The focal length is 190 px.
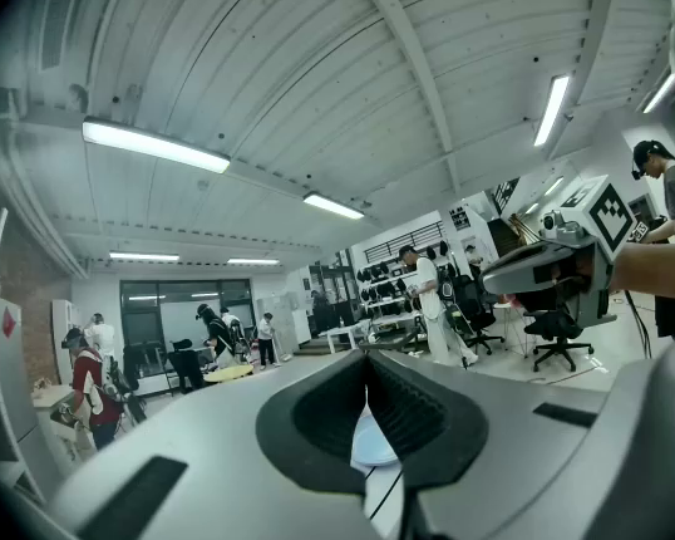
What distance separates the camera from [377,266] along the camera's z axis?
385.7cm

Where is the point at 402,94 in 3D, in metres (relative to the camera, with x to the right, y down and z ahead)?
(0.551, -1.618, 1.274)

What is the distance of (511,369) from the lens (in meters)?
1.45

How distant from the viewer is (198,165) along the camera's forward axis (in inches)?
49.59

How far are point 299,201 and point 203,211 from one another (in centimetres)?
147.4

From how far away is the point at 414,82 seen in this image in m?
1.13

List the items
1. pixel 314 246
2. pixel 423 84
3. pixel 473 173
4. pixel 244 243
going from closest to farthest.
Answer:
pixel 423 84
pixel 473 173
pixel 244 243
pixel 314 246

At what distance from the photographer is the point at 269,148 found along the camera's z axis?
1.74 metres

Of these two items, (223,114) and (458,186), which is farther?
(458,186)

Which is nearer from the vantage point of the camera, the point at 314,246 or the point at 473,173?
the point at 473,173

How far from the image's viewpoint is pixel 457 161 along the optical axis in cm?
233.9

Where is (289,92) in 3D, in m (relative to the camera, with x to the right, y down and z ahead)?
(-0.439, -1.421, 1.170)

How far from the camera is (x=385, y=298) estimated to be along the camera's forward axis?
377.5 cm

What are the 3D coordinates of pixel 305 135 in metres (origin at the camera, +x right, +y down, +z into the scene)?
(-0.357, -1.353, 1.659)

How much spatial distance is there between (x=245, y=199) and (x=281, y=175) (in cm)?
71.5

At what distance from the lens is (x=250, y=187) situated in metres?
2.30

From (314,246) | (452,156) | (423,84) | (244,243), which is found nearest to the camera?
(423,84)

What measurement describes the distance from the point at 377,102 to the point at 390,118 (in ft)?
0.91

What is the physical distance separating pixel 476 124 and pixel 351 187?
1973 millimetres

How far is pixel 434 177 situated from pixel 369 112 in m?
1.96

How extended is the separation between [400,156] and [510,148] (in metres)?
2.02

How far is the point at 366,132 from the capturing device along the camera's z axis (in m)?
1.74

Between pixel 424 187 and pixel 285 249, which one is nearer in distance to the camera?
pixel 424 187
